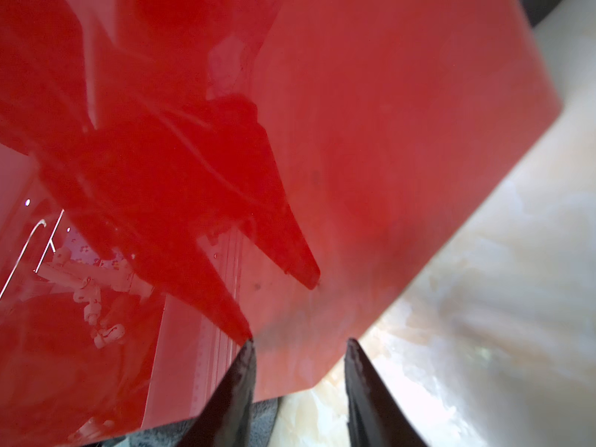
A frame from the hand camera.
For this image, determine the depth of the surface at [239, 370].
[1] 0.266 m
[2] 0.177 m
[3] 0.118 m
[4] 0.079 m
4
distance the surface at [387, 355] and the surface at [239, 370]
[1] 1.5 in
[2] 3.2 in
2
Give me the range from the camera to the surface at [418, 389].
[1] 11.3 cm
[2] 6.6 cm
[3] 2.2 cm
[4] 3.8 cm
1
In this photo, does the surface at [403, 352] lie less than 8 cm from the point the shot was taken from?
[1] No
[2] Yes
1
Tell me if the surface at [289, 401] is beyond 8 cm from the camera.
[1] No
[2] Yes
2
